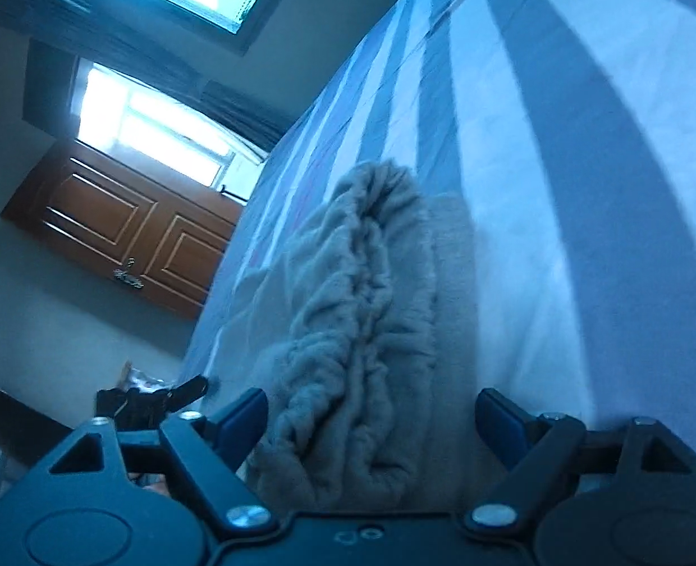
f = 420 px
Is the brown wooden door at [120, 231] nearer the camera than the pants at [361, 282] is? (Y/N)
N.

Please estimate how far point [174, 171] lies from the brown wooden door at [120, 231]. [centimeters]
61.6

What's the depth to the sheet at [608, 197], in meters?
0.121

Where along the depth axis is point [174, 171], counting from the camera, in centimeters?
264.9

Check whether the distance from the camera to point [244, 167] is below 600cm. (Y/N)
Y.

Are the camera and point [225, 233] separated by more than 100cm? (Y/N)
Y.

